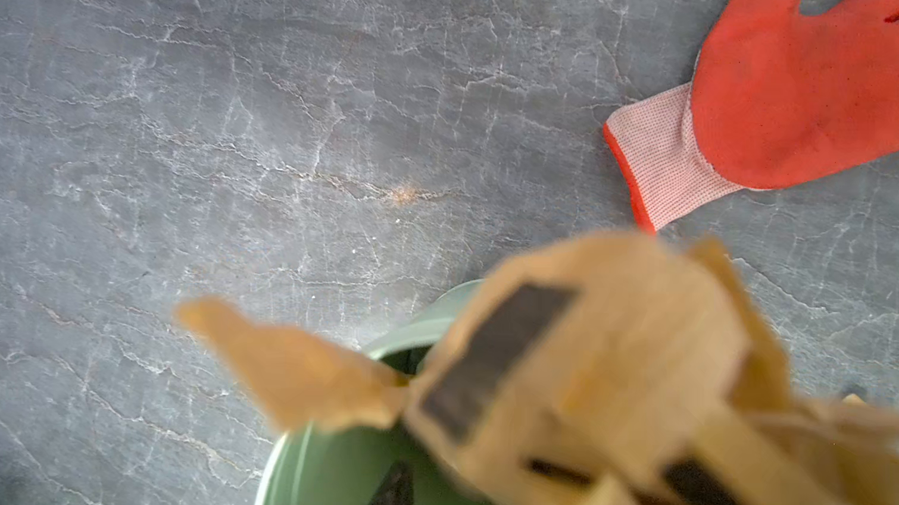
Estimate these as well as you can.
Q1. Which way is the glove from the fingertips, left or right, and how far?
Options: 18.2 cm left | 18.2 cm right
A1. 18.2 cm right

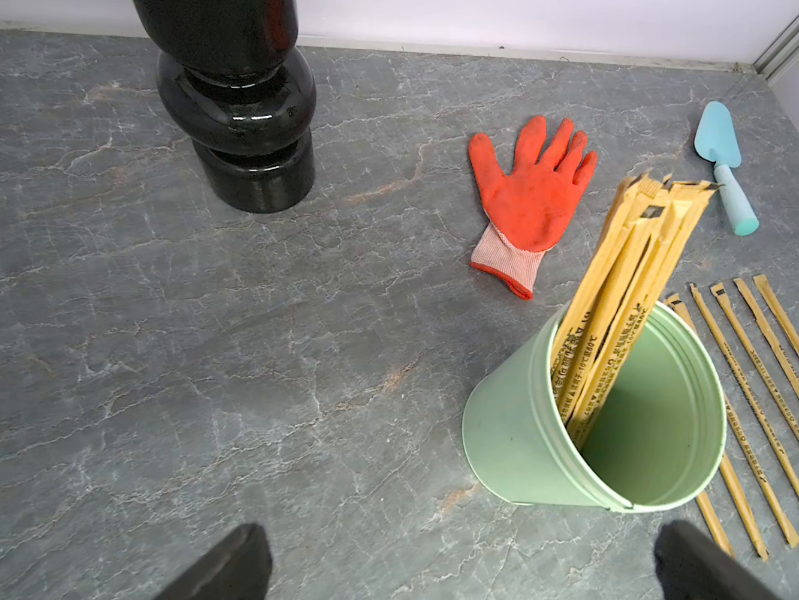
Q2. Which way is the glove from the fingertips, left or right, and how far?
Options: 8.1 cm right | 8.1 cm left
A2. 8.1 cm right

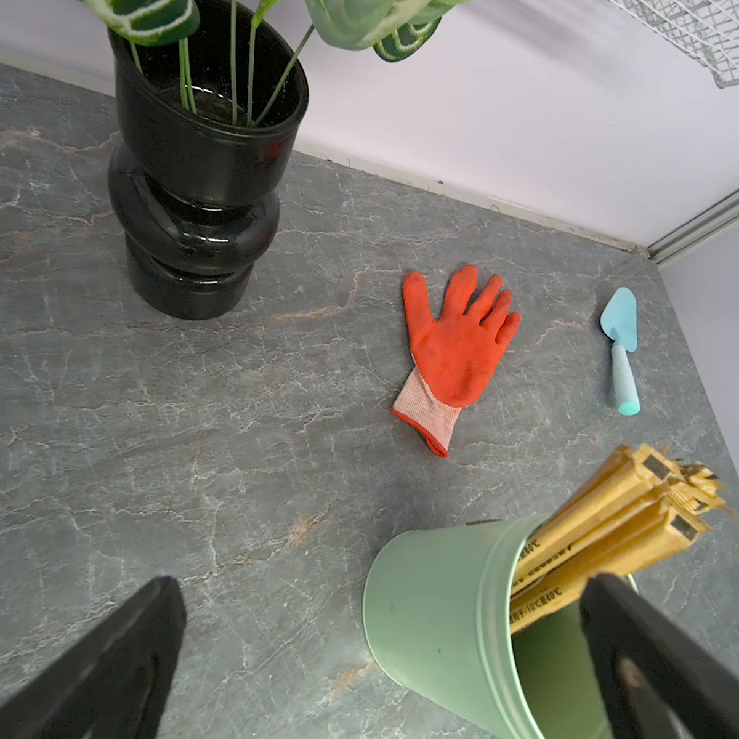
Q3. Which way is the leafy plant near [391, 26] from the fingertips, left or right, and how far?
A3. 0.7 cm right

